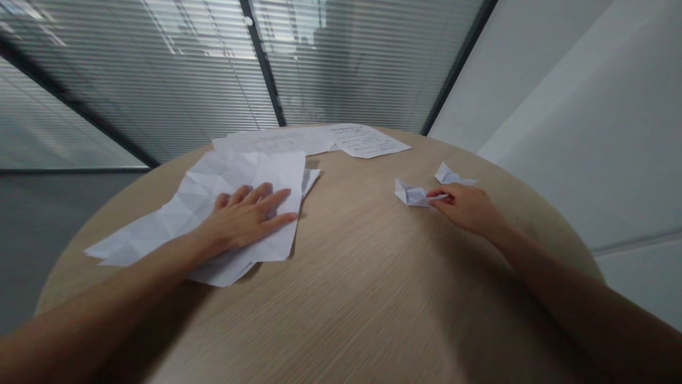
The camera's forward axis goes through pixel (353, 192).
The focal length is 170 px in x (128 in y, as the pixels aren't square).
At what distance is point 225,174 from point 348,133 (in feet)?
1.318

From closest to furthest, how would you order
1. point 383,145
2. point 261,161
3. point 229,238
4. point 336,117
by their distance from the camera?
point 229,238 → point 261,161 → point 383,145 → point 336,117

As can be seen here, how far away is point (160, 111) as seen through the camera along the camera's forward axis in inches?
38.69

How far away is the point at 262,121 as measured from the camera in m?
1.128

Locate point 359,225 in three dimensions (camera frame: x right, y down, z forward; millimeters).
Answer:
(10, 73, 287)

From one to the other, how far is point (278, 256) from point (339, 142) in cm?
42.8

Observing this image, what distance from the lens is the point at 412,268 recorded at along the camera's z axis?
0.235 metres

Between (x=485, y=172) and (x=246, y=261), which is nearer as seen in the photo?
(x=246, y=261)

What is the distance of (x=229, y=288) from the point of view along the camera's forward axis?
202mm

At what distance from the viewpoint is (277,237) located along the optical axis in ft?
0.832

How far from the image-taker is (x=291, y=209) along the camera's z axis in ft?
0.971

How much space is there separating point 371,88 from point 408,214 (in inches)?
45.66

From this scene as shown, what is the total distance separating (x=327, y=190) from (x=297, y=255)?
16.7 cm

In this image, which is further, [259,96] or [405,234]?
[259,96]

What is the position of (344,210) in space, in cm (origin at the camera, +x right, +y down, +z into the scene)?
(-1.6, 4.3, 31.1)

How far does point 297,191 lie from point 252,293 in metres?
0.204

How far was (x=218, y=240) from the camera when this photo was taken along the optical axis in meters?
0.211

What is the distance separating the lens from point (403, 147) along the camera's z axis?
0.522 m

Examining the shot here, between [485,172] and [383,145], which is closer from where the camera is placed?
[485,172]

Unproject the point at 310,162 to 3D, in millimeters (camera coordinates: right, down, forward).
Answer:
(-108, -103, 429)

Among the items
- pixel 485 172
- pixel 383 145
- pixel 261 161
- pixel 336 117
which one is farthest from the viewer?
pixel 336 117

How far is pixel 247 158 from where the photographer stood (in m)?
0.370

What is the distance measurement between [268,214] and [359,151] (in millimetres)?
322
